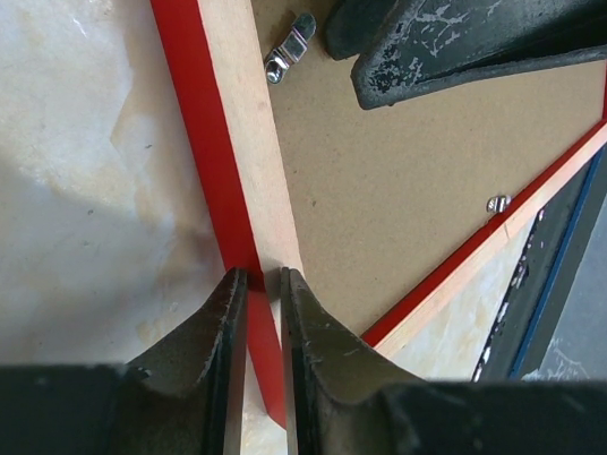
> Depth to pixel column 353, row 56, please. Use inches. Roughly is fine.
Around 6 inches.
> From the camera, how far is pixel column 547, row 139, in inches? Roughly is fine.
Around 12 inches.
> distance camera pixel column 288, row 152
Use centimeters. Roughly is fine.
Around 16 centimeters.
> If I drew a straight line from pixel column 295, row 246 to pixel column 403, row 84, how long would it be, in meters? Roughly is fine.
Around 0.06 meters.
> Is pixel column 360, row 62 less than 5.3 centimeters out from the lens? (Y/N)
N.
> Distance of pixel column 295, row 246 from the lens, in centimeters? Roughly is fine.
Around 15 centimeters.
